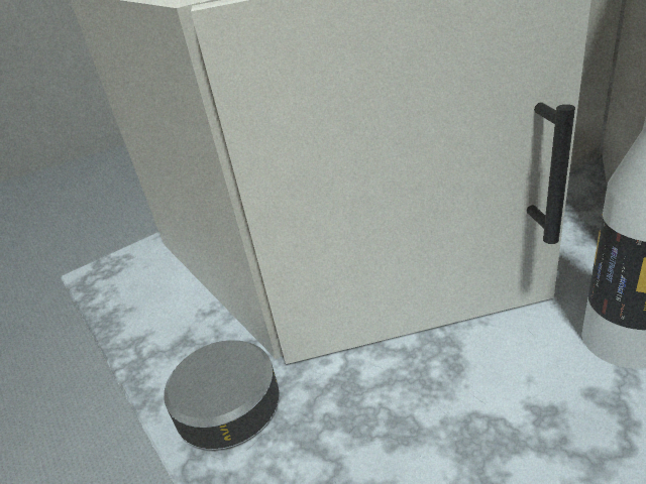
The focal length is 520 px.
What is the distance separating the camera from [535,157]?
0.38 meters

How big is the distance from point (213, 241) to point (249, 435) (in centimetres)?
16.3

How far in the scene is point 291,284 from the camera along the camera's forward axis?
0.40 metres

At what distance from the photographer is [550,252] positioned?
0.43m

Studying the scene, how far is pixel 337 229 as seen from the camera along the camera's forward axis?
384mm

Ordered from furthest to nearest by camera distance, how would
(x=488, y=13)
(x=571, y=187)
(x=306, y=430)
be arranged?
(x=571, y=187), (x=306, y=430), (x=488, y=13)

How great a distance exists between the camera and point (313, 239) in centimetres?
38.5

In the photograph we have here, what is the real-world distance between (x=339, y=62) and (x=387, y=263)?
6.31 inches

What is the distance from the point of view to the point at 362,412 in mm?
397

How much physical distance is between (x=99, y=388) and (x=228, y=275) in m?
1.52

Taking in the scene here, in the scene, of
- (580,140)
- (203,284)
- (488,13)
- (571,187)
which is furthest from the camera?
(580,140)

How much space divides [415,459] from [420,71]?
0.851 ft

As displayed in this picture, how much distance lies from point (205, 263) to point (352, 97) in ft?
0.82

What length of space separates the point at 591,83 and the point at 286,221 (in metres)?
0.47

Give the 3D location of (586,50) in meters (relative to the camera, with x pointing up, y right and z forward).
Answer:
(0.226, 0.312, 0.618)

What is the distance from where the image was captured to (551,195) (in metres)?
0.36

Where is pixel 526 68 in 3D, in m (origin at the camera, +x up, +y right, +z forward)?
(0.115, 0.134, 0.345)

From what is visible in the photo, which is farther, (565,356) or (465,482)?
(565,356)

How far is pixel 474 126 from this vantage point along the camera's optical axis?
360 millimetres

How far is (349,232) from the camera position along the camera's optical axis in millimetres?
387

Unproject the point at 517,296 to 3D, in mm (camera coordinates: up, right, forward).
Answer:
(-48, 169, 455)

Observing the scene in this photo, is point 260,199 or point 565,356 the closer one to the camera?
point 260,199
